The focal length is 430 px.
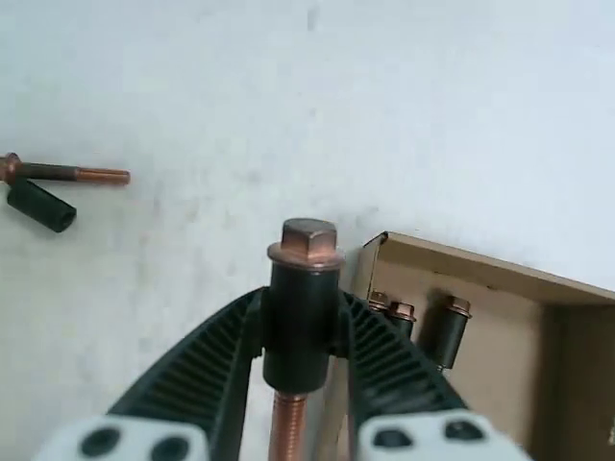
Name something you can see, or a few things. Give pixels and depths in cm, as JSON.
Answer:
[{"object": "black sleeve", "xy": [300, 336], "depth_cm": 11.8}, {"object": "cardboard box", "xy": [480, 274], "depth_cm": 27.5}, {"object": "copper bolt", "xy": [307, 242], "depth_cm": 11.2}]

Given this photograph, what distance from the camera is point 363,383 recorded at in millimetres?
90

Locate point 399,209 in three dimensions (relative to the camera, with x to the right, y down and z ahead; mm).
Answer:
(58, -15, 304)

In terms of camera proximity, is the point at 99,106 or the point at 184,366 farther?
the point at 99,106

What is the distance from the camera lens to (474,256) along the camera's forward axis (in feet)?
0.821

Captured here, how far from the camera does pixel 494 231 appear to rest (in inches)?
12.29

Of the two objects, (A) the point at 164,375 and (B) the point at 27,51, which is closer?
(A) the point at 164,375

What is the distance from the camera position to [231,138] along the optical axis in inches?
11.75

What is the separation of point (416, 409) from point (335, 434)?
16.3cm

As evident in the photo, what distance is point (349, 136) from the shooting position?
1.026 ft

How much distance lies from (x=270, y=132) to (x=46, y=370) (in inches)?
7.88

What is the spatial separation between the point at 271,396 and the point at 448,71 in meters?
0.272

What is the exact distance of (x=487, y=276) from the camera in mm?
274

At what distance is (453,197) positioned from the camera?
31.3 centimetres

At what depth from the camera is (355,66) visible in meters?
0.329

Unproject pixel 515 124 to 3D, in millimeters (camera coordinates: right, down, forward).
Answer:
(154, -83, 338)

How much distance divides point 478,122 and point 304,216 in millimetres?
156
